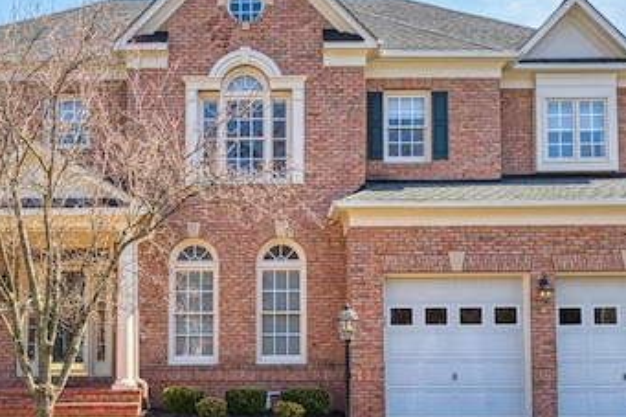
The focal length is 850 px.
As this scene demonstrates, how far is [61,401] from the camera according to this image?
1518 centimetres

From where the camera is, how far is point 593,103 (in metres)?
18.8

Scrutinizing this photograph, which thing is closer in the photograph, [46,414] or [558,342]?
[46,414]

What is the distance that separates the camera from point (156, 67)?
56.5 ft

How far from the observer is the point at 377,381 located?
15414 millimetres

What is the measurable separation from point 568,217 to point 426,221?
2.58 m

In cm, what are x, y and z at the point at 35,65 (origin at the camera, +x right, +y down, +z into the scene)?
(-337, -174, 1023)

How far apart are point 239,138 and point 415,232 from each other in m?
3.68

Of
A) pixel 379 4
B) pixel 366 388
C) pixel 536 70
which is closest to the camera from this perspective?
pixel 366 388

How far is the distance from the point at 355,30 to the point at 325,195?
3.37 metres

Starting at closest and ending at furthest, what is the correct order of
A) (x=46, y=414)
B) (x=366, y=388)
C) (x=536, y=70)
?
(x=46, y=414) → (x=366, y=388) → (x=536, y=70)

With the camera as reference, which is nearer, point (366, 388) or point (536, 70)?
point (366, 388)

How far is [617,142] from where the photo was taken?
737 inches

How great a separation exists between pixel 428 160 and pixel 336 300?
11.7 ft

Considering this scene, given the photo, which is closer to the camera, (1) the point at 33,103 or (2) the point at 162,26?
(1) the point at 33,103

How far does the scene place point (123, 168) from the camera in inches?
428

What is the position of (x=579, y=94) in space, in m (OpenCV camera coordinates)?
(5.65, -2.42, 18.68)

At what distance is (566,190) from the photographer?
1656 cm

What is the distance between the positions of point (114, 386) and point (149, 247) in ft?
9.37

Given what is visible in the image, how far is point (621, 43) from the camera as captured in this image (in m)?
18.7

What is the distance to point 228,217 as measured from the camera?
17065 millimetres

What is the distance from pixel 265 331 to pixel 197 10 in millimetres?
6651

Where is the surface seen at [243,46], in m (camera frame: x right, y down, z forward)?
(-1.41, -3.26, 17.24)
